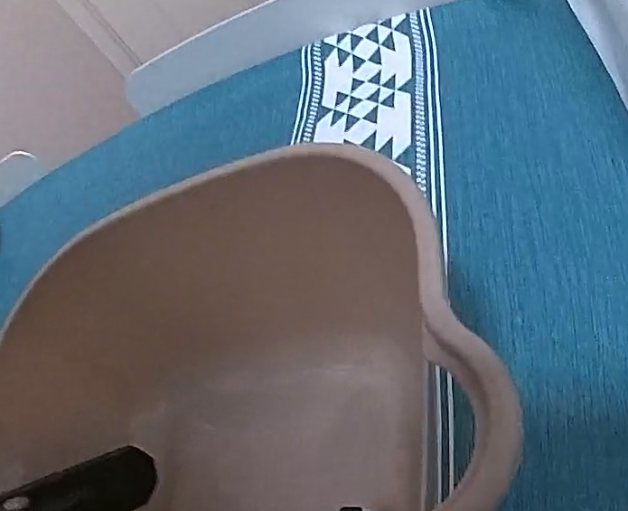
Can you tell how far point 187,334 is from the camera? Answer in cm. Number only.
17.9

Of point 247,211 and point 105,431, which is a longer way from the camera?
point 105,431

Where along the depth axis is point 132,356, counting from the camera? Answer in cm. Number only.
18.0

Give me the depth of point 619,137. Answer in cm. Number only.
17.3

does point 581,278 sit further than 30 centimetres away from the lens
Nope.

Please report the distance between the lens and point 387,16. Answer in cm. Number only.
28.3

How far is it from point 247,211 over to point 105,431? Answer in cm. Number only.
9.1

